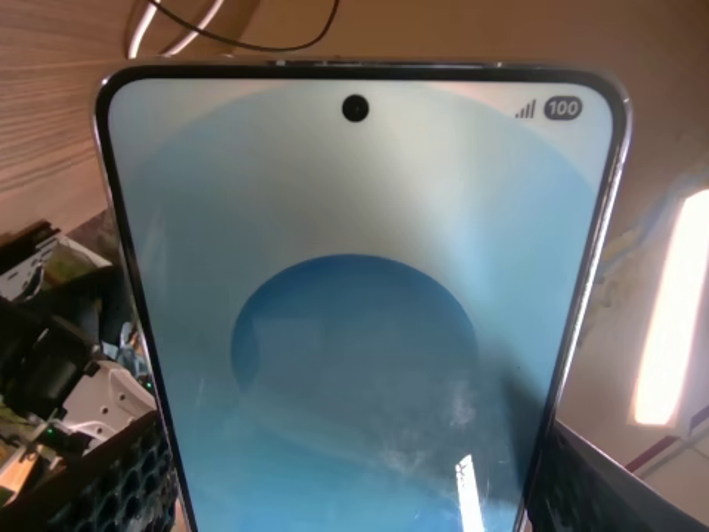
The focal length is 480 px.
<question>The spot at <328, 173> vs the spot at <120, 362>, which is nearer the lens?</question>
<answer>spot at <328, 173></answer>
<question>From the camera's point of view, which is nearer: the spot at <687, 482> or the spot at <248, 387>?</question>
<answer>spot at <248, 387></answer>
<question>What depth does the camera see the spot at <58, 504> at, in cm? Number only.</question>
<answer>6.0</answer>
<question>distance camera the spot at <699, 250>
Answer in cm. Number only.</question>
<answer>256.7</answer>
<question>what depth is the spot at <225, 188> at
Answer in cm. Number only.</question>
<answer>6.8</answer>
<question>Say how far the spot at <120, 362> is from the spot at <328, 173>. Answer in cm. Number only.</question>
<answer>47.3</answer>
